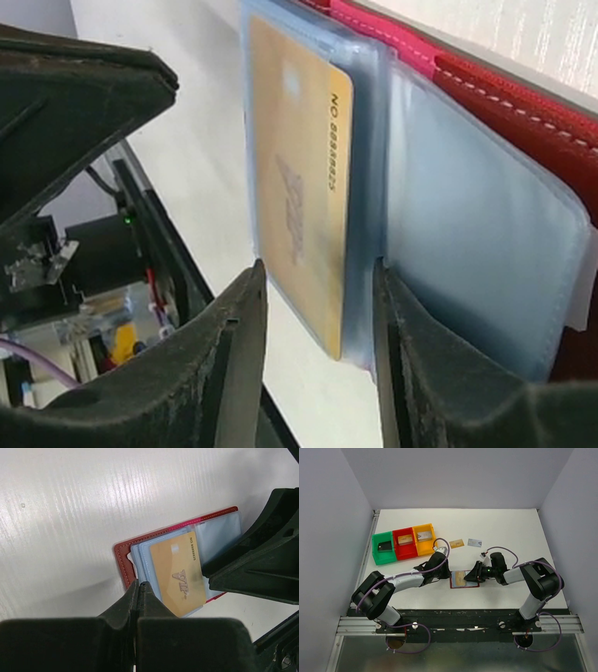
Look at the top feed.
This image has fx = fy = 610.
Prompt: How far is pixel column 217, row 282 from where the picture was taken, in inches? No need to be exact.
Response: 14 in.

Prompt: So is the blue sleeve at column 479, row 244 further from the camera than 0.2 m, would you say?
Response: No.

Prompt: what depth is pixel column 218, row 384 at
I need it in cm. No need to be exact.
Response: 9 cm.

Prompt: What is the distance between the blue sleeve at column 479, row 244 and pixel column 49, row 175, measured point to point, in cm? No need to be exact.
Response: 15 cm.

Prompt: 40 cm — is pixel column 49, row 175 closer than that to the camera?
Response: Yes.

